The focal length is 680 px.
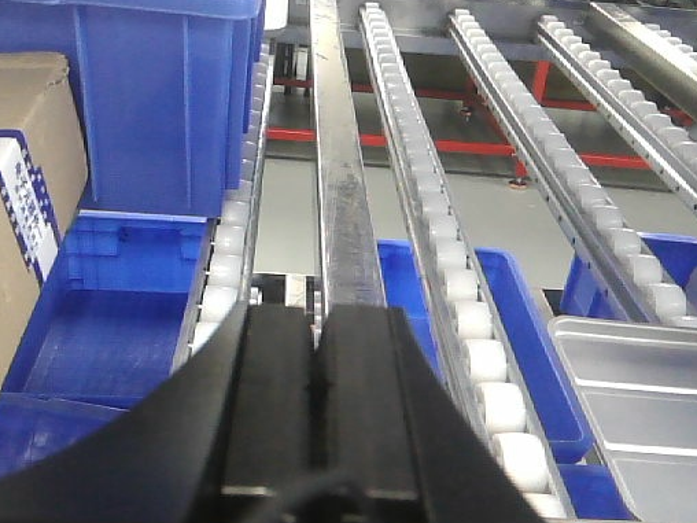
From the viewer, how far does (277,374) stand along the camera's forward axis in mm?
100

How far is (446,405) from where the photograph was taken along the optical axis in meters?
0.09

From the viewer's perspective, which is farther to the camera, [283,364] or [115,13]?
[115,13]

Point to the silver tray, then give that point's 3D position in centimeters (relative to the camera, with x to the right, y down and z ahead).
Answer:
(668, 402), at (18.3, 8.0, 41.4)

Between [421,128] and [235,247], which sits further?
[421,128]

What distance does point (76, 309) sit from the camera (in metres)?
1.06

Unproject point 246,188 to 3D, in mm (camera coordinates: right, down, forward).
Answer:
(-86, -61, 559)

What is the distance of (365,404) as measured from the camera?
90mm

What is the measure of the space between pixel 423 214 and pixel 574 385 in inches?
7.78

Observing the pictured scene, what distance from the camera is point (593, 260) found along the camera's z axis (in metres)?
0.59

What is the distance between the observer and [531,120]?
0.76m

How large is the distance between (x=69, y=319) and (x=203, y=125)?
71.4cm

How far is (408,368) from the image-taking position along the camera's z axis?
0.10 metres

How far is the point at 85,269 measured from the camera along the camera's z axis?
41.56 inches

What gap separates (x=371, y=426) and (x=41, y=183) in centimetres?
34.8

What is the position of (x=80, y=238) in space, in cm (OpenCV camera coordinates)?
(-41.9, -3.6, 103.7)

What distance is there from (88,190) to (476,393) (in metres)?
0.29

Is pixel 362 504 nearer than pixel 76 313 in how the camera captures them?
Yes
